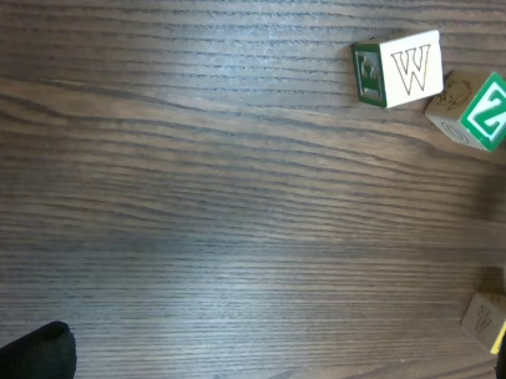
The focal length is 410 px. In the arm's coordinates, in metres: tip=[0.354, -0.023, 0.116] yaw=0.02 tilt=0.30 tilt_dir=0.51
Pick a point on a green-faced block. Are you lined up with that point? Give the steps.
Green-faced block: at (476, 110)
Where the gripper would land: (215, 194)
Error right in the image ≈ 0.128 m
Error up in the image ≈ 0.044 m
Image right, in the arm's axes = (cos(yaw), sin(yaw)) = (cos(0.02), sin(0.02)) = (1.000, 0.020)
Image up, in the arm's axes = (-sin(yaw), cos(yaw)) = (-0.020, 1.000)
Move = error right × image right + error up × image up = 0.128 × (1.000, 0.020) + 0.044 × (-0.020, 1.000) = (0.127, 0.047) m
Target = tip + move = (0.354, -0.023) + (0.127, 0.047) = (0.481, 0.024) m
Length of the move = √(0.127² + 0.047²) = 0.135 m
Lined up (within 0.02 m)? 0.135 ≥ 0.02, so no
